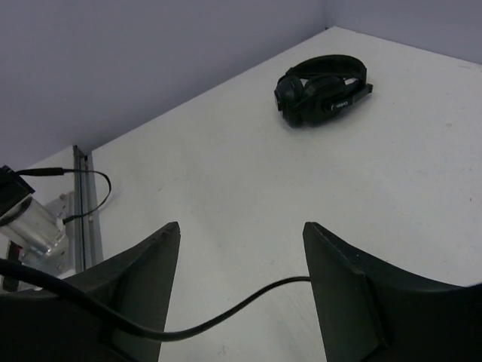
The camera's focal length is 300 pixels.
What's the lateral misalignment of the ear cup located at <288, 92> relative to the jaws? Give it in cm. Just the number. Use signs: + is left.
-7.8
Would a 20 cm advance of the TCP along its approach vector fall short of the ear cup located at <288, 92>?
yes
